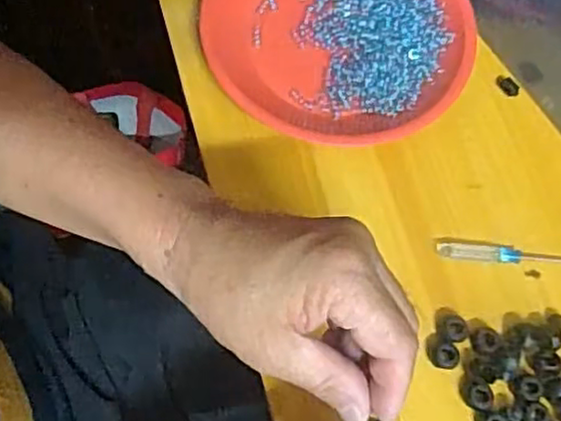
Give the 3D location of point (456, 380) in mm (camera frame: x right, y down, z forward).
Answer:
(110, 108, 440)

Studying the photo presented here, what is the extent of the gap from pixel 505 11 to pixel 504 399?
28.0cm

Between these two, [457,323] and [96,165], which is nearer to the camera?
[96,165]

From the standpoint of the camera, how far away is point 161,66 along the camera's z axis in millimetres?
687

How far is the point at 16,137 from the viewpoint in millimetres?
331

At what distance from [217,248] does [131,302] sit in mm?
193

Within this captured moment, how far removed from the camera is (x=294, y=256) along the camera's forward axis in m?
0.294

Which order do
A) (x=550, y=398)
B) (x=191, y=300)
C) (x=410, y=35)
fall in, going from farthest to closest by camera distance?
1. (x=410, y=35)
2. (x=550, y=398)
3. (x=191, y=300)

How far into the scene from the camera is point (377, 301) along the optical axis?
0.968 feet

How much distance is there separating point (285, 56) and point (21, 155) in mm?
241

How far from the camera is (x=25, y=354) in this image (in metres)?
0.448

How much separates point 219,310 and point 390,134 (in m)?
0.216

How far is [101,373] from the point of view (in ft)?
1.548

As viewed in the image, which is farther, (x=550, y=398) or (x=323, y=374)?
(x=550, y=398)

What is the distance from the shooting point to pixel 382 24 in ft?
1.698

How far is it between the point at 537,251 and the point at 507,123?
102 millimetres

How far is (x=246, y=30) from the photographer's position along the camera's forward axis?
513 millimetres

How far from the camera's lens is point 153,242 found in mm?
316

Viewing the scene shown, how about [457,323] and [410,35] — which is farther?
[410,35]

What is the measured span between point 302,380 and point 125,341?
203mm

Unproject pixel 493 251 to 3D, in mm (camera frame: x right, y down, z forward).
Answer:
(143, 28, 473)

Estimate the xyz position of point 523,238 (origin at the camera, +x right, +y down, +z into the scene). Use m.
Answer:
(0.167, 0.019, 0.484)

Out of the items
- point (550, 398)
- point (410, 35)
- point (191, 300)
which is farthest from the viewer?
point (410, 35)
